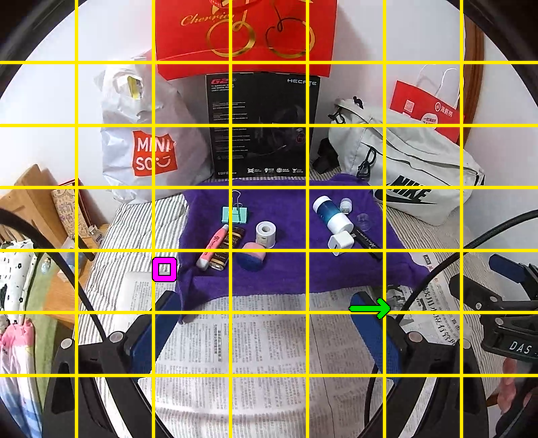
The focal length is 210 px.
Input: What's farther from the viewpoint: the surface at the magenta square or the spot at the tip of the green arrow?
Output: The surface at the magenta square is the farther one.
